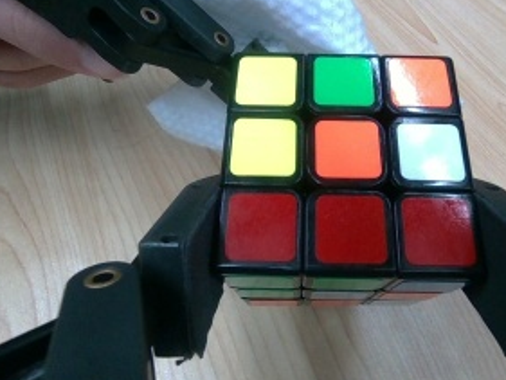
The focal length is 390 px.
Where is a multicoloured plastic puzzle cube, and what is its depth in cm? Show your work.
Position in the image: (346, 231)
Edge pixels: (224, 180), (470, 180)
Size in pixels = 470 − 224 = 246 px
Actual size ≈ 5.1 cm
Distance from the camera = focal length × actual size / size in pixels = 390 × 5.1 / 246 = 8.1 cm
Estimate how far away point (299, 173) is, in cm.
8.0
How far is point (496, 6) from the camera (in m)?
0.303
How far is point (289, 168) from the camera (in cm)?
8.1
